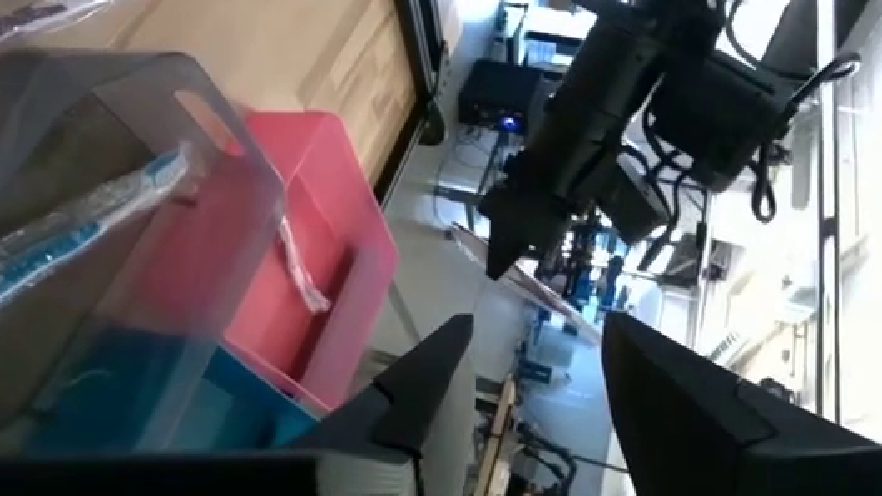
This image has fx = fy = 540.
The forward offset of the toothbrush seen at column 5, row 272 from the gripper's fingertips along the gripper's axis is 132mm.
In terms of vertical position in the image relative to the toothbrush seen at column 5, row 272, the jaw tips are further down.
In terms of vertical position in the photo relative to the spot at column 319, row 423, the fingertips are further up.
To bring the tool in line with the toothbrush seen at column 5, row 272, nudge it left.
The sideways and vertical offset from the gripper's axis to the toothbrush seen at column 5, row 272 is 240mm left and 42mm down.
